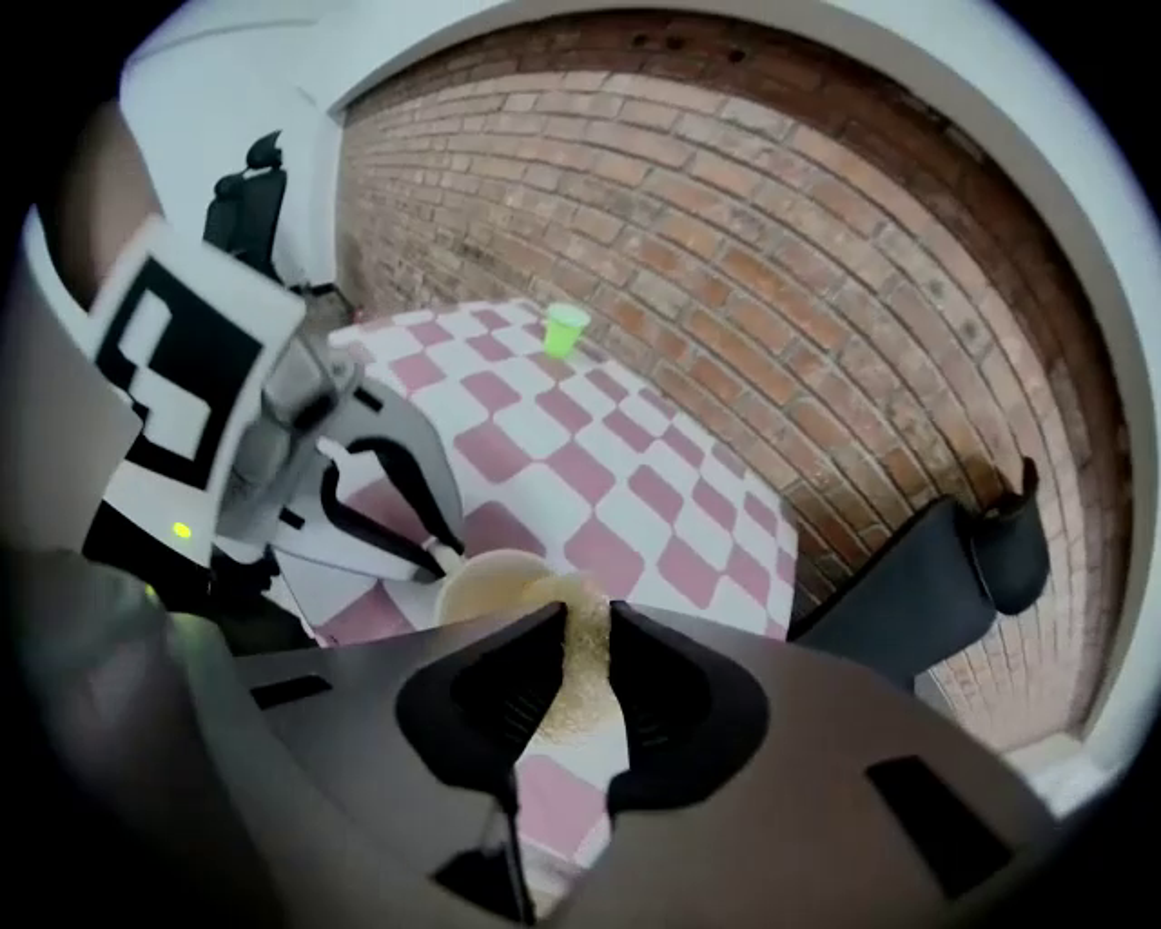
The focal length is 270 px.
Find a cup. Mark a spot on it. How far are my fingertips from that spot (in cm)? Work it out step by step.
Where the fingertips would meet: pixel (570, 596), depth: about 10.7 cm
Cup: pixel (566, 320), depth: about 43.8 cm
Ahead = object depth - fingertip depth = 43.8 - 10.7 = 33.1 cm
Right of the fingertips: about -2.9 cm
Down from the fingertips: about -30.7 cm
Total distance = sqrt(ahead^2 + right^2 + down^2) = sqrt(33.1^2 + (-2.9)^2 + (-30.7)^2) = 45.2 cm
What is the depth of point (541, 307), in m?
0.61
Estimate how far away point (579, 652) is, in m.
0.10
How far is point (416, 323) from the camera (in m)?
0.41
